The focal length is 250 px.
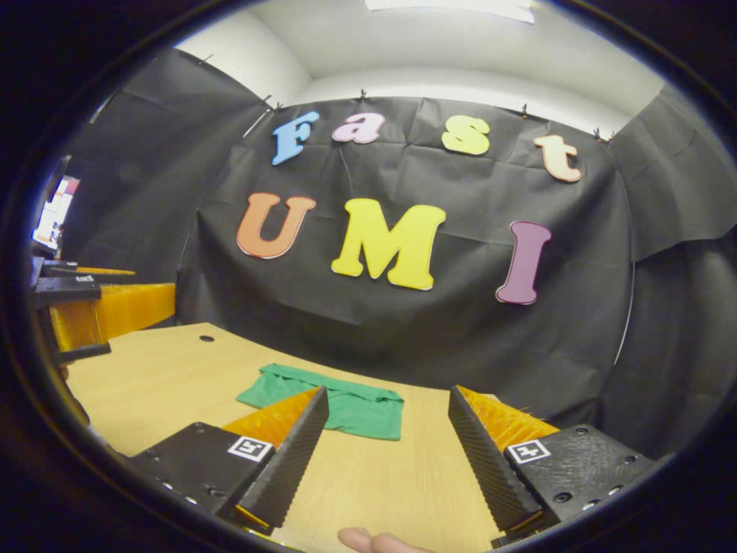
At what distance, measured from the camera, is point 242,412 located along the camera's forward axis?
0.397 metres

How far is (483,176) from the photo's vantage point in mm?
747

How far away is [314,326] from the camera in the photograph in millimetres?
848

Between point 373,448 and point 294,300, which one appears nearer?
point 373,448

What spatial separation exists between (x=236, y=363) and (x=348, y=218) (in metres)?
0.665

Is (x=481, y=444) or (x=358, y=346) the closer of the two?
(x=481, y=444)

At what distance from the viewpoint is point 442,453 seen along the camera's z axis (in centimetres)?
36.6

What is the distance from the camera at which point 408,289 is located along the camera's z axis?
0.777 meters

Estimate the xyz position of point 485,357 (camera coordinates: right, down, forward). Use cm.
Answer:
(38.7, 30.8, 71.2)

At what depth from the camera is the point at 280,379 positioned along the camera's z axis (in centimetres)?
58.5

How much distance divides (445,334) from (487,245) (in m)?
0.355

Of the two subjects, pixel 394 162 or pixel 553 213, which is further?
pixel 394 162

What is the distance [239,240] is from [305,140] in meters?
0.601

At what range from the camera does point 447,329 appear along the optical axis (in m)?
0.749

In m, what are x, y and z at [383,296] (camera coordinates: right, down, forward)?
(0.048, 0.072, 0.794)

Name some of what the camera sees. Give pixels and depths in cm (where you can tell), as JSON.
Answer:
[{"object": "shirt", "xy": [344, 405], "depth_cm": 52.7}, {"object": "table", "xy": [152, 384]}]

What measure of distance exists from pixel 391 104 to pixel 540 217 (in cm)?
87.4

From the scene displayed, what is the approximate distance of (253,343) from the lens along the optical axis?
0.831 metres
